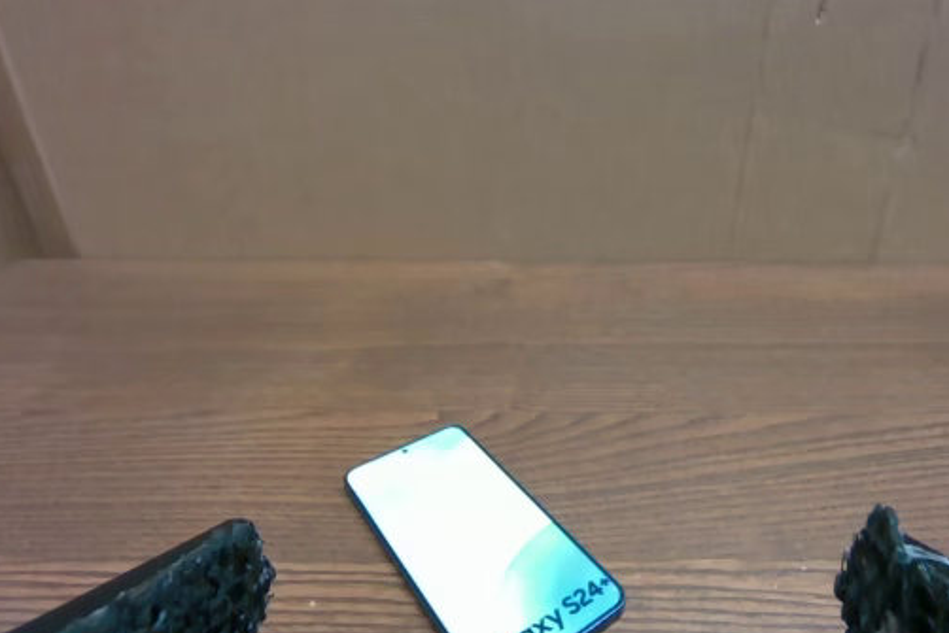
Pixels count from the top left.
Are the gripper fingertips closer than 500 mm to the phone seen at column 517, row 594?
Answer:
Yes
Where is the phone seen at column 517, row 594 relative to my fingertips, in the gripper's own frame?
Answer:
21 mm left, 149 mm down, 122 mm forward
